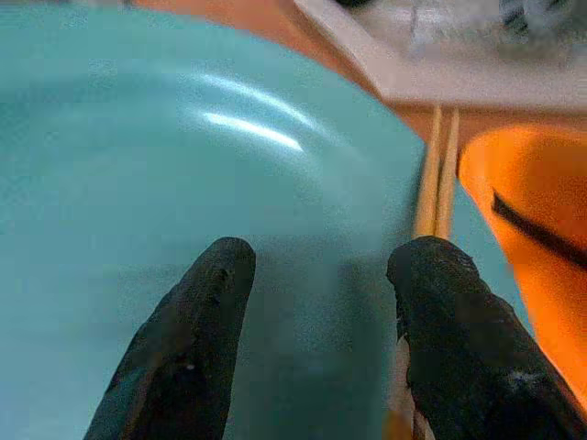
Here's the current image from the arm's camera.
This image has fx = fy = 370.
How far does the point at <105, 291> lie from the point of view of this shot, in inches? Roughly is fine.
4 in
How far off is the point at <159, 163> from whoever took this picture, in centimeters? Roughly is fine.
14 cm
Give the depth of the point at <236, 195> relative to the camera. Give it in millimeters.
140 mm
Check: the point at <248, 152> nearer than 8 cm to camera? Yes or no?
no
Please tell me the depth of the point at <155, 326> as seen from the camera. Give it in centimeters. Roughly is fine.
7 cm
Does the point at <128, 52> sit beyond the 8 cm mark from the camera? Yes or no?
yes
